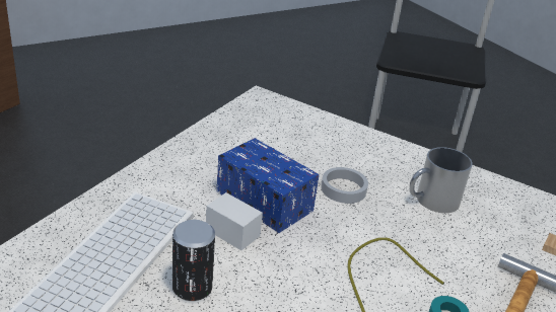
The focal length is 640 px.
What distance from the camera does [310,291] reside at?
42.48 inches

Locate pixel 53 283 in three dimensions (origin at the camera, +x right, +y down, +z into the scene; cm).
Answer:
(-36.1, 20.5, 101.3)

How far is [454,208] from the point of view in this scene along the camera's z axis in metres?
1.297

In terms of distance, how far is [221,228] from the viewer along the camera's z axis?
1.151 meters

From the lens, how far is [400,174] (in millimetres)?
1398

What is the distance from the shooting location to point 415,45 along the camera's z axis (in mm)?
2874

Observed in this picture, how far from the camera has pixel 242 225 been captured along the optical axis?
111.5 centimetres

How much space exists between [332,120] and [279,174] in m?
0.414

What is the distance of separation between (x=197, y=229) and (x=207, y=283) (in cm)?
9.3

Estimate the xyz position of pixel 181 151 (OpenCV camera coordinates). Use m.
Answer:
(-0.213, -0.010, 1.393)

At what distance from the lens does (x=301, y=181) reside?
1.185 m

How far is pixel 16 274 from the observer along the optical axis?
3.414 feet

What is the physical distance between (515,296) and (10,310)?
0.808m

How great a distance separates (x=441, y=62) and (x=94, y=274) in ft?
6.748

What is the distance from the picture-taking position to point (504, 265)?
1.160 m

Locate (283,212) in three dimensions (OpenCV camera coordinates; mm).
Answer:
(10, 102, 1171)
